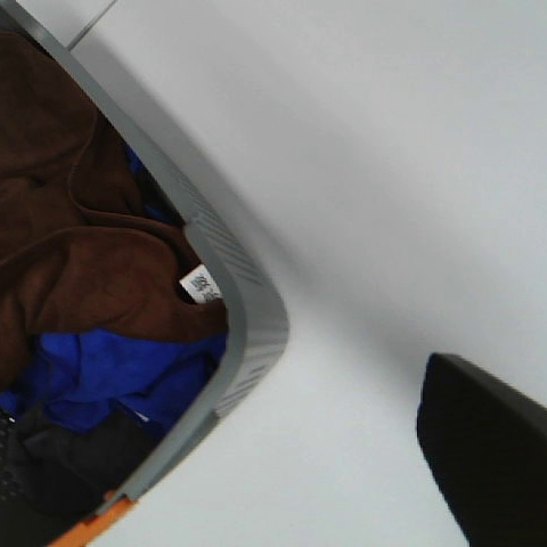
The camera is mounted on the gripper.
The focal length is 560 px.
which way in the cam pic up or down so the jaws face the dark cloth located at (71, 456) down
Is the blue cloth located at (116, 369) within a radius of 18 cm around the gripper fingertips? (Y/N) N
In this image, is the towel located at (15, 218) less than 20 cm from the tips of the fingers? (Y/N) N
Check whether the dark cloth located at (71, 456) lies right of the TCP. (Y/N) N
